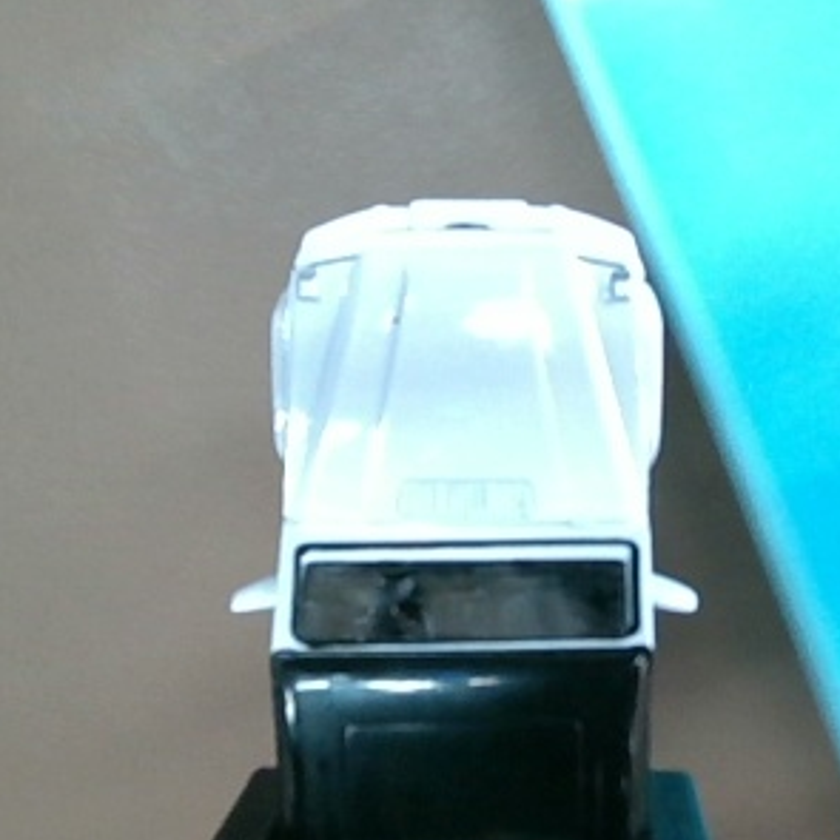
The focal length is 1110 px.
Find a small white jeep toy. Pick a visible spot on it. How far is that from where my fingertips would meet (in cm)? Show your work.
Where the fingertips would meet: at (478, 835), depth ≈ 16.4 cm
Small white jeep toy: at (465, 345), depth ≈ 13.8 cm
Ahead = object depth - fingertip depth = 13.8 - 16.4 = -2.6 cm
Right of the fingertips ≈ 0.0 cm
Down from the fingertips ≈ -7.1 cm
Distance = √(ahead² + right² + down²) = √((-2.6)² + 0.0² + (-7.1)²) = 7.6 cm
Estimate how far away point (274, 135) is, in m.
0.324
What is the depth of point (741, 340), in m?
0.339
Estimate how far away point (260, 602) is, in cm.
17.0
